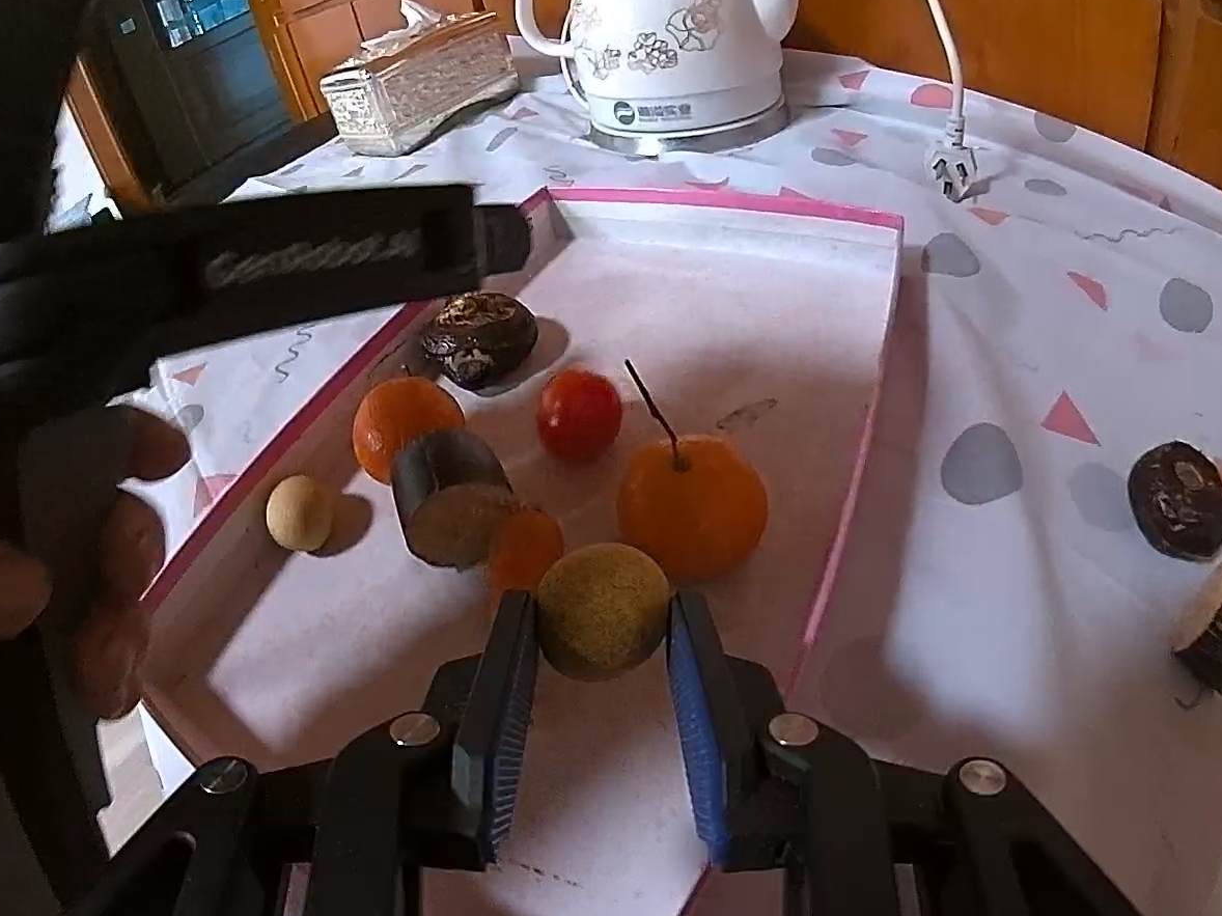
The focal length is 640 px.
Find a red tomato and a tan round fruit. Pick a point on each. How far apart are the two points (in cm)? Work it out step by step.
Red tomato: pixel (579, 416), depth ~ 20.8 cm
Tan round fruit: pixel (605, 611), depth ~ 11.3 cm
Difference in the image plane ~ 3.9 cm
Depth difference = 20.8 - 11.3 = 9.5 cm
Distance = sqrt(difference in the image plane**2 + depth difference**2) = sqrt(3.9**2 + 9.5**2) = 10.3 cm
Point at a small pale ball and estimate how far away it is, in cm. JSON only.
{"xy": [301, 512], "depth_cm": 19.9}
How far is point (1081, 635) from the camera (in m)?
0.14
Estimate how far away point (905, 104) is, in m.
0.37
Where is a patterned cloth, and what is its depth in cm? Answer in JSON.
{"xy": [1082, 378], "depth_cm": 20.7}
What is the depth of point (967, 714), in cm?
13.3
